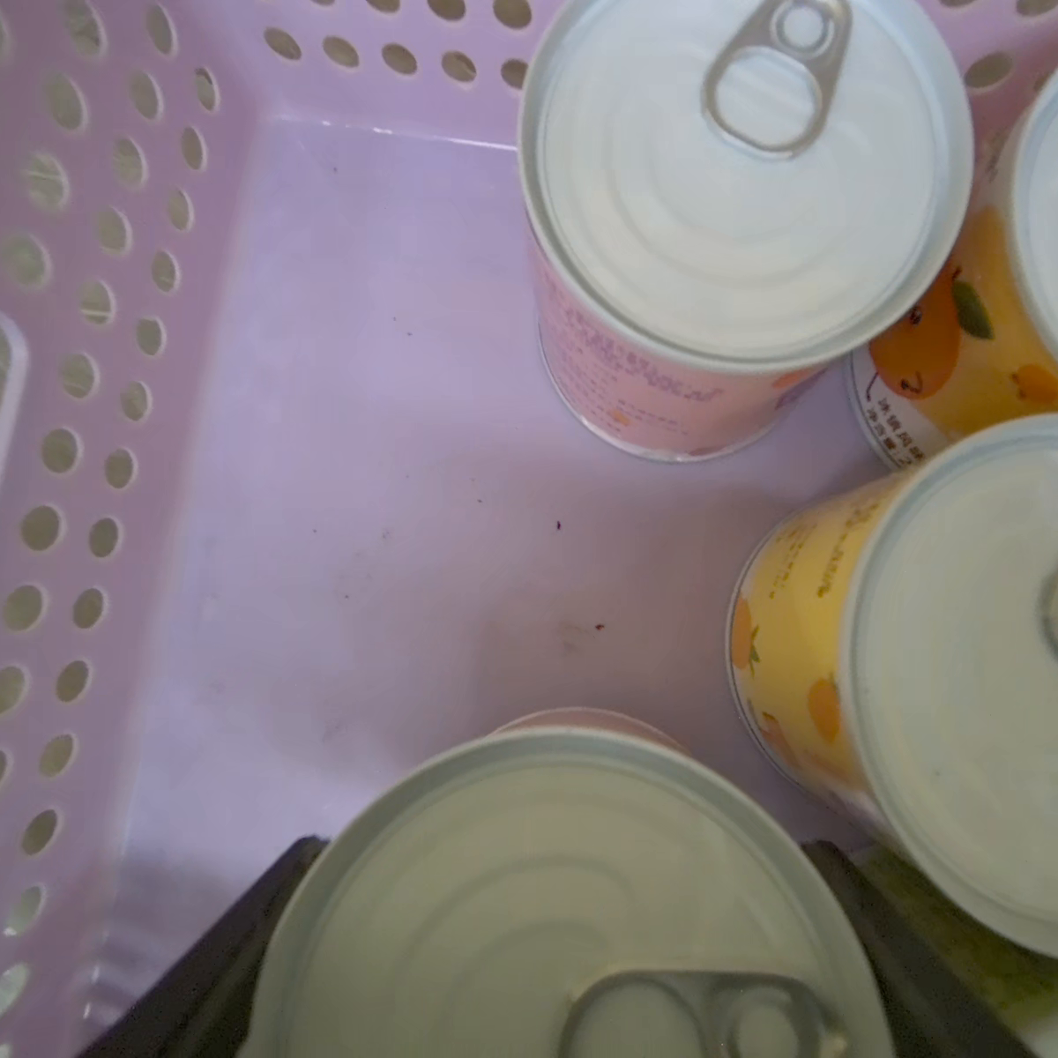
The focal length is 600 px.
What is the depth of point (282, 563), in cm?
15.7
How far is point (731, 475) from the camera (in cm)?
15.7
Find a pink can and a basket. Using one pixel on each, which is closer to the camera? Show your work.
Pink can: at (744, 141), depth ≈ 10.3 cm
Basket: at (309, 548), depth ≈ 15.7 cm
Comparison: 10.3 < 15.7
Answer: pink can
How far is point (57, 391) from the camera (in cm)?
12.4
